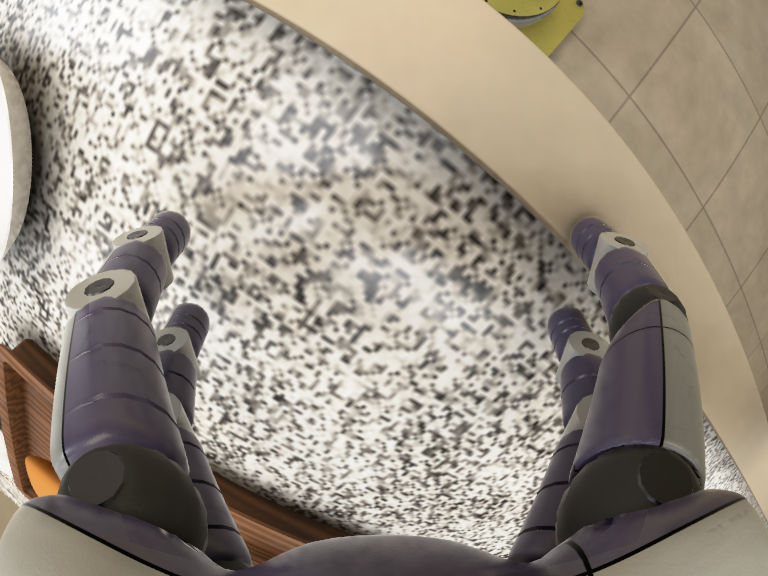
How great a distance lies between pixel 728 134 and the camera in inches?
39.84

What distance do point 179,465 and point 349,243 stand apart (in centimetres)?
18.1

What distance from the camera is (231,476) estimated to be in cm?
33.1

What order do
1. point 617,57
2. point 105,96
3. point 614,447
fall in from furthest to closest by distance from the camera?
point 617,57 → point 105,96 → point 614,447

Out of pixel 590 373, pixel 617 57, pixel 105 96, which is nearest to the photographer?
pixel 590 373

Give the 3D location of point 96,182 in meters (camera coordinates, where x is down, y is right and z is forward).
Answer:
(-0.077, -0.209, 0.210)

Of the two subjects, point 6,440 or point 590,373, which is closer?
point 590,373

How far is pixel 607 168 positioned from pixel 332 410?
25.9cm

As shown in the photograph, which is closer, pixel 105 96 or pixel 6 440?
pixel 105 96

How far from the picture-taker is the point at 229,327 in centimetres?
25.7

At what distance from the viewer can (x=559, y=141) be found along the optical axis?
176mm

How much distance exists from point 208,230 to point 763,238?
2.25m

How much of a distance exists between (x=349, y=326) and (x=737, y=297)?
212.2 centimetres

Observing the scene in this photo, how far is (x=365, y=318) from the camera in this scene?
0.25 metres

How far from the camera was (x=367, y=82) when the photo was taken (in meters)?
0.19

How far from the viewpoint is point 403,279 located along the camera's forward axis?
0.792ft

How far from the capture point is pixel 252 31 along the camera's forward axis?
17.6cm

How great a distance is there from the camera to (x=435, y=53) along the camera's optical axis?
0.16 metres

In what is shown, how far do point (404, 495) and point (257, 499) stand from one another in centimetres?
15.2

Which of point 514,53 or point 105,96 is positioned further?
point 105,96

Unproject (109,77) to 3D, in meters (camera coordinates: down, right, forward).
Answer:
(-0.144, -0.188, 0.180)

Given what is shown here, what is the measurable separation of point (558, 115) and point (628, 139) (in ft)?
4.15

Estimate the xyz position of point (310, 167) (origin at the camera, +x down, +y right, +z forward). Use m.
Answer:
(-0.071, -0.044, 0.212)
